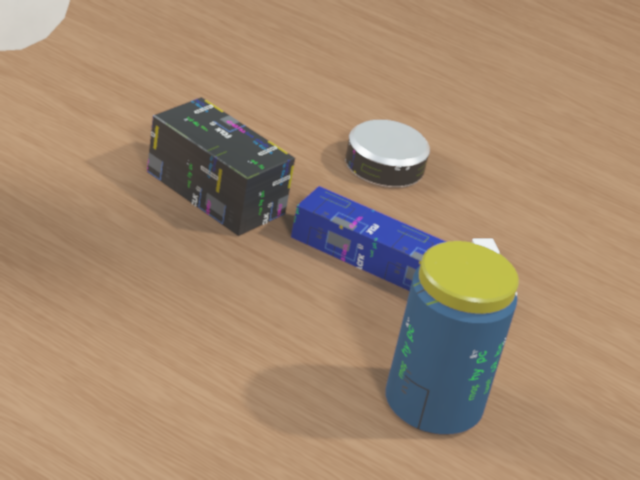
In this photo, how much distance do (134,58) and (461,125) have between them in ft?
1.23

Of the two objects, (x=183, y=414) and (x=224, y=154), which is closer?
(x=183, y=414)

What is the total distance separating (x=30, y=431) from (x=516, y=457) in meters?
0.39

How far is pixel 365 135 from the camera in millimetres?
1493

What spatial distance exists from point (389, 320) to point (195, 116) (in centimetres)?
28.7

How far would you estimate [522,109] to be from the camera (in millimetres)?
1665

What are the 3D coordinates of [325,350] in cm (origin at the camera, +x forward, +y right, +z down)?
(125.7, 0.5, 9.7)

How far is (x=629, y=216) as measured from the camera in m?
1.51

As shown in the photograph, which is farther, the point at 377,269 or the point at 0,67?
the point at 0,67

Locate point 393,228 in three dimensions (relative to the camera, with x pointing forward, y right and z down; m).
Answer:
(1.356, 0.069, -0.011)

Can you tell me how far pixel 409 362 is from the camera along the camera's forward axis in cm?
116.2

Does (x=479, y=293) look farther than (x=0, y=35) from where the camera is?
No

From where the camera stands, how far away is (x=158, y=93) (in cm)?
156.3

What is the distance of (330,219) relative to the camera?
1.35 m

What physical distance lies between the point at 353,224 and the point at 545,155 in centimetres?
33.2

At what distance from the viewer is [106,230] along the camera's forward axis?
4.420 feet

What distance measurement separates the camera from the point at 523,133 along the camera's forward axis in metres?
1.62
